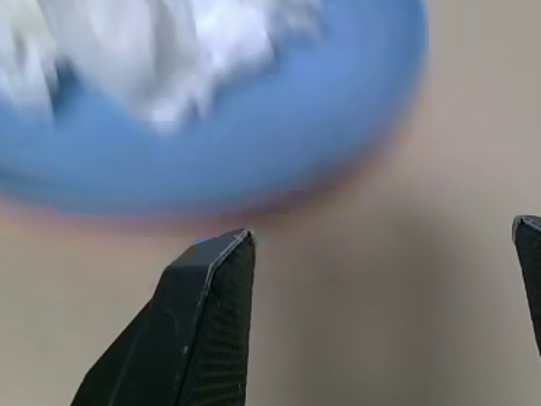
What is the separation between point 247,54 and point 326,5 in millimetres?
48

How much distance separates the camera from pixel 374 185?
175 millimetres

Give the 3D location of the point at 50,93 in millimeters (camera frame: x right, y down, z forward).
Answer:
(-66, -33, 181)

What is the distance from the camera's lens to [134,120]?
181mm

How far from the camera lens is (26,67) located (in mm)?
184

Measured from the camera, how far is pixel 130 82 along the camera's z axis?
0.607 feet

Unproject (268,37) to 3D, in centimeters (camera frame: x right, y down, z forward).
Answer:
(0.0, -5.8, 20.3)

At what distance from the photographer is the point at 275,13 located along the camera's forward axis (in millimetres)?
210

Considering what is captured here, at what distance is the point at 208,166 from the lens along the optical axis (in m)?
0.17

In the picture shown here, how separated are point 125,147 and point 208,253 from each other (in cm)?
10.0

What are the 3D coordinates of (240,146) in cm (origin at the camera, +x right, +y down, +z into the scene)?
(-0.9, -1.8, 18.1)

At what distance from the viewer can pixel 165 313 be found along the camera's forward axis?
7.1 cm

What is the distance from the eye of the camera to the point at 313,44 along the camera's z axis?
8.35 inches

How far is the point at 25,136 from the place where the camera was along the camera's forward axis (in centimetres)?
17.3

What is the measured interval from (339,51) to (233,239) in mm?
137

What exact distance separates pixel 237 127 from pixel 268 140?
1.1 cm
